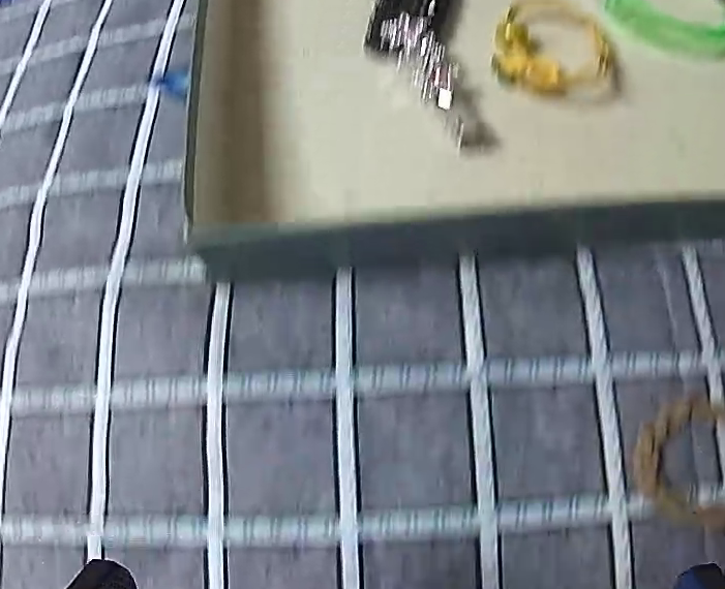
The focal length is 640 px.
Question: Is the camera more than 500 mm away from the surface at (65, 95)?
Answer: no

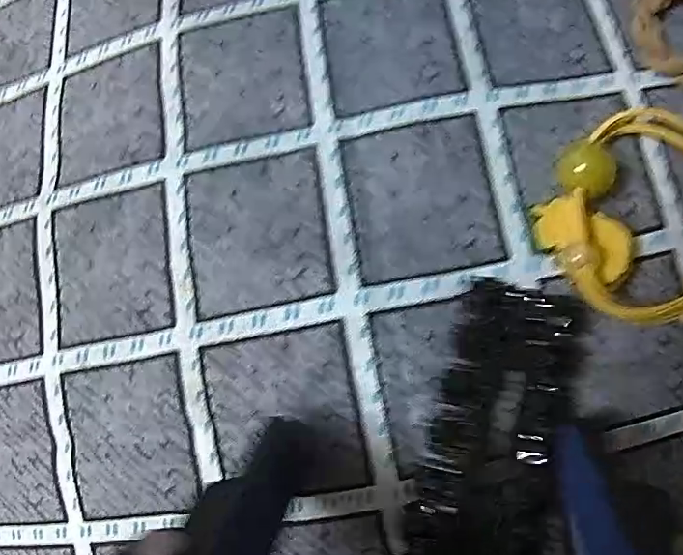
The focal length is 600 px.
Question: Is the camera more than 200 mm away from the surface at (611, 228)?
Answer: no

